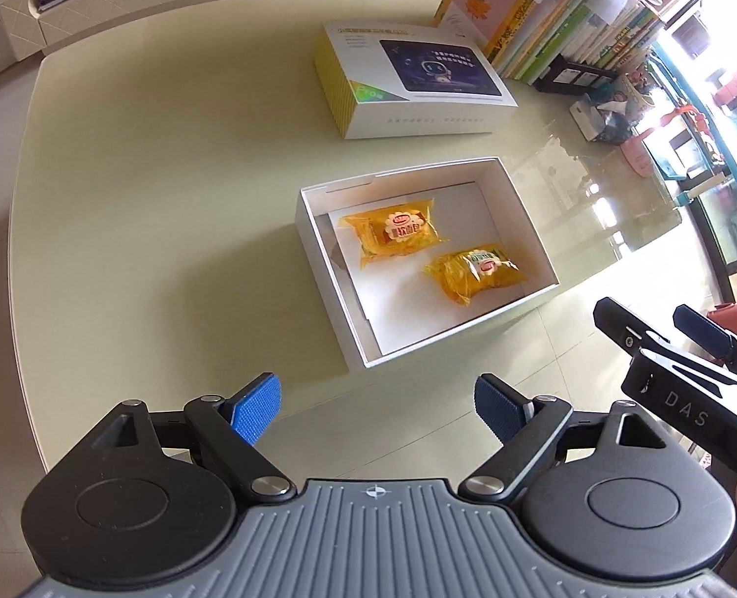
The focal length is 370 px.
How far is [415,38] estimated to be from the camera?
429 mm

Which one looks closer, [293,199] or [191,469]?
[191,469]

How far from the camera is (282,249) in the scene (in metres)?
0.374

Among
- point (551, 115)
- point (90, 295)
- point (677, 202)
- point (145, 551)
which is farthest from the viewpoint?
point (677, 202)

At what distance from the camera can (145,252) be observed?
0.333 metres

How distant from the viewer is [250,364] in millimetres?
338

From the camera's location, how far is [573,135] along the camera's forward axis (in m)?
0.574

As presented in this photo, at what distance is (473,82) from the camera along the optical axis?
1.409ft

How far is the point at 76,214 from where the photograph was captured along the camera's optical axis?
0.316 m

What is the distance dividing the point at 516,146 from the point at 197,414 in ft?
1.896

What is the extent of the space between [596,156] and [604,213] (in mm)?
137

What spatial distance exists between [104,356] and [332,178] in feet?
1.056

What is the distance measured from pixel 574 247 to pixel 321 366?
413 millimetres

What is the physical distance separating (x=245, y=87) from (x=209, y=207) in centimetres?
19.1

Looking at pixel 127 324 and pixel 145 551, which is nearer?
pixel 145 551

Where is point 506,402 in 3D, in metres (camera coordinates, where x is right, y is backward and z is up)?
(0.044, -0.107, -0.033)

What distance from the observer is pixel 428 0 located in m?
0.581

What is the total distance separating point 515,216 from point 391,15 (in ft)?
1.542

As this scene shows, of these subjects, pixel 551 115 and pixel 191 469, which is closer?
pixel 191 469

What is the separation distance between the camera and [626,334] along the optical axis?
14.0 centimetres

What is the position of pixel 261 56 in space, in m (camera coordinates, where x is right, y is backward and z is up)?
(-0.160, -0.433, 0.354)

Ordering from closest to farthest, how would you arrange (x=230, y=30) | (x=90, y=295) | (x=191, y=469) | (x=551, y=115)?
1. (x=191, y=469)
2. (x=90, y=295)
3. (x=230, y=30)
4. (x=551, y=115)

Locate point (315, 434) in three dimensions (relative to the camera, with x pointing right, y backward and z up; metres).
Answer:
(-0.122, -0.793, -0.311)
